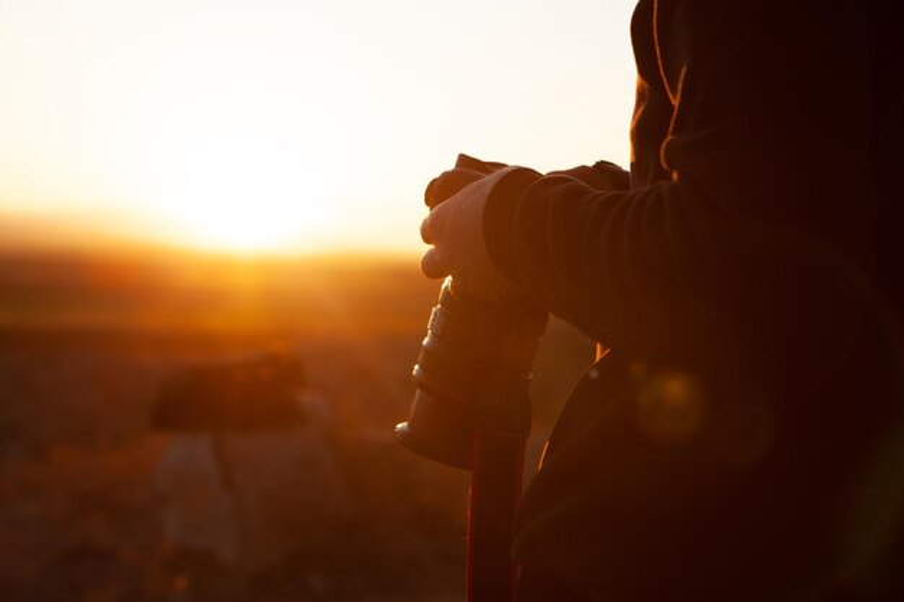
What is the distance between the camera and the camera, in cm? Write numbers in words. one hundred six centimetres
